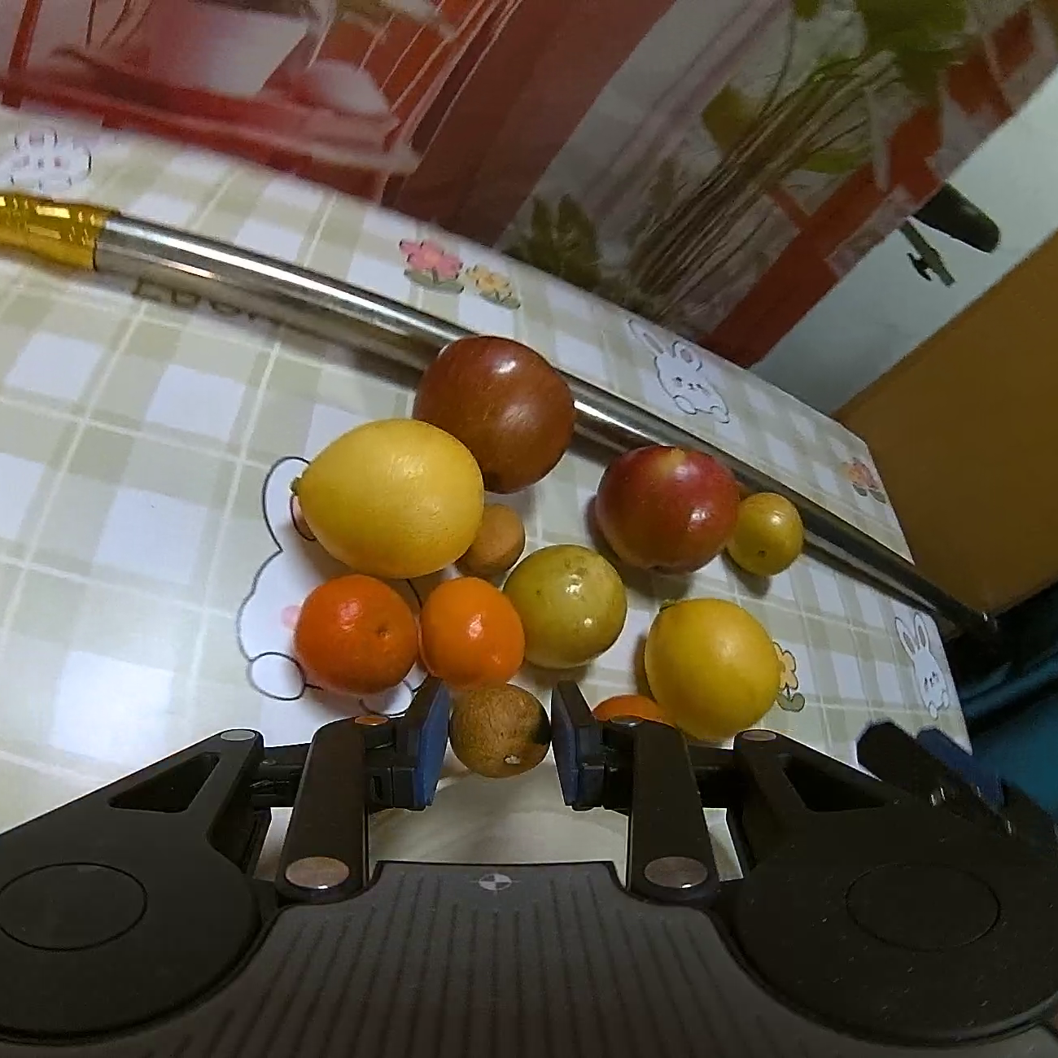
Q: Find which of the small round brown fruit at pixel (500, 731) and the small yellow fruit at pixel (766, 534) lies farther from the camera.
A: The small yellow fruit.
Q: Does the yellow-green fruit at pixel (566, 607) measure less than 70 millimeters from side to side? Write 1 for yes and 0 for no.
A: 1
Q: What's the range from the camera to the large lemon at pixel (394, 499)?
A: 176 millimeters.
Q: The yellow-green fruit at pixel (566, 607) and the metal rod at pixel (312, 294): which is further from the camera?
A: The metal rod.
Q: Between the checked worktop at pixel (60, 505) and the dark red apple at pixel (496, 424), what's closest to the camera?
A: The checked worktop.
